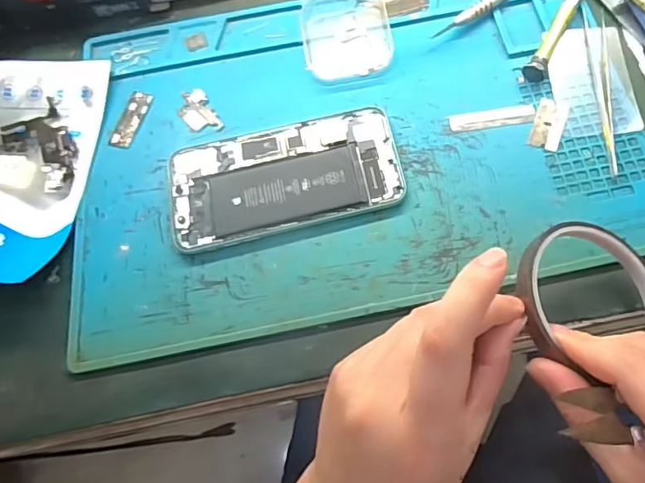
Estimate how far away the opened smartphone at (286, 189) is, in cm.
32.7
